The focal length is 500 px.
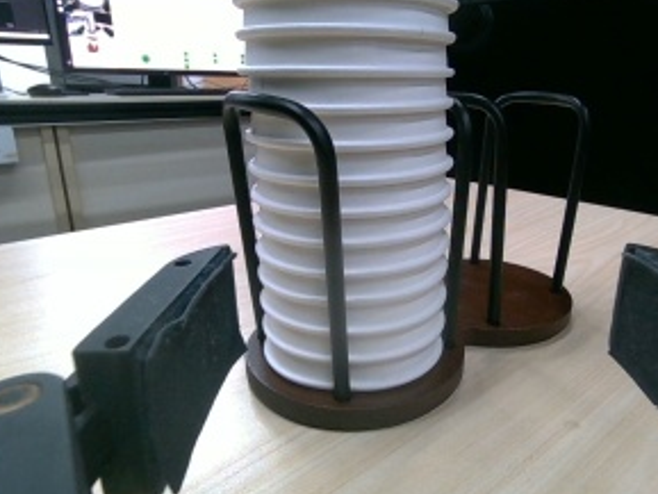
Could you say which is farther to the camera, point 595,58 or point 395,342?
point 595,58

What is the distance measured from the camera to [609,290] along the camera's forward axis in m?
0.32

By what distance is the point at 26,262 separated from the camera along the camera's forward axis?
405mm

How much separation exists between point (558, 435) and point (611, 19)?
1113 millimetres

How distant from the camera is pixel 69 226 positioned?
1397 mm

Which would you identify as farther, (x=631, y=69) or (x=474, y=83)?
(x=474, y=83)

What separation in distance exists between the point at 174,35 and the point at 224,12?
202 millimetres

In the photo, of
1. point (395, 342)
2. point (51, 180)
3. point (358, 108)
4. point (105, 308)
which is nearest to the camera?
point (358, 108)

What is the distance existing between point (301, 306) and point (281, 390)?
39 mm

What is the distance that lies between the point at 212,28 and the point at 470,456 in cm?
186.7

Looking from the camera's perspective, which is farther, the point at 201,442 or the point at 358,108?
the point at 201,442

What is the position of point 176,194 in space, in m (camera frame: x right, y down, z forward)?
(-0.451, -0.157, 1.523)

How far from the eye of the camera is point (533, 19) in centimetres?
115.9

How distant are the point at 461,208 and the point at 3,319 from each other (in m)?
0.28

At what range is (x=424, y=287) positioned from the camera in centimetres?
20.2

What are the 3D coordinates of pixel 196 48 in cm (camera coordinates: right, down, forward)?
(-45.9, -69.6, 177.3)

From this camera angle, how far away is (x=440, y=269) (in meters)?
0.21

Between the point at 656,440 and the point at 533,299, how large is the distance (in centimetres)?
11.3

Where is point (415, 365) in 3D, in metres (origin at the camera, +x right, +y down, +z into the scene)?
(0.038, 0.051, 0.212)

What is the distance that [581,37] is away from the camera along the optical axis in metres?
1.06

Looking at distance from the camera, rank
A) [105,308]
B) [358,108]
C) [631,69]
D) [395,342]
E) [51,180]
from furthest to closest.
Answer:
1. [51,180]
2. [631,69]
3. [105,308]
4. [395,342]
5. [358,108]

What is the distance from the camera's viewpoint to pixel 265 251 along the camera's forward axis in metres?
0.21

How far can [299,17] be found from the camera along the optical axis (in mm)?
166
